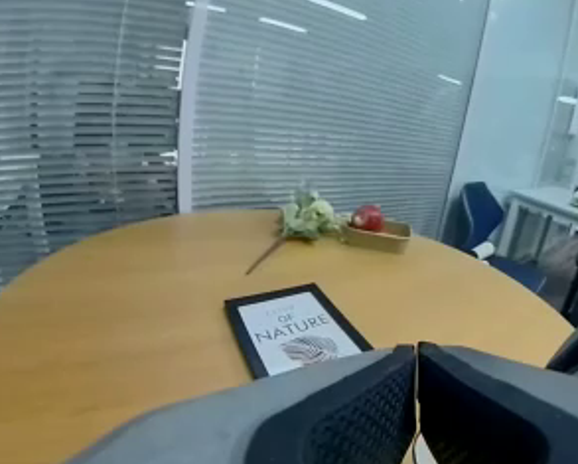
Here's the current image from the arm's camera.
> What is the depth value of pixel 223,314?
45.7 cm
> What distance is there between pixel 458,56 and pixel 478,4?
26.5 cm
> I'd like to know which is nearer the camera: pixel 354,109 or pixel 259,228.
pixel 259,228
